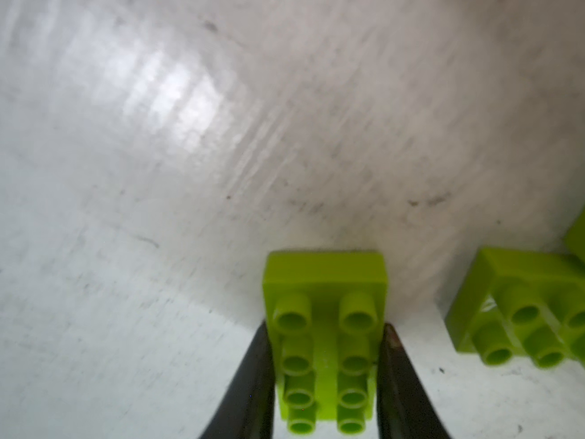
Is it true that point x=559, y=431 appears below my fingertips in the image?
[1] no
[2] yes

2

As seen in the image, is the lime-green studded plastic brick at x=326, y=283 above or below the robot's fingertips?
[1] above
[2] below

1

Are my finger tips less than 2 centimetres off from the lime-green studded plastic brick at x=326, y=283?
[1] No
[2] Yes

1

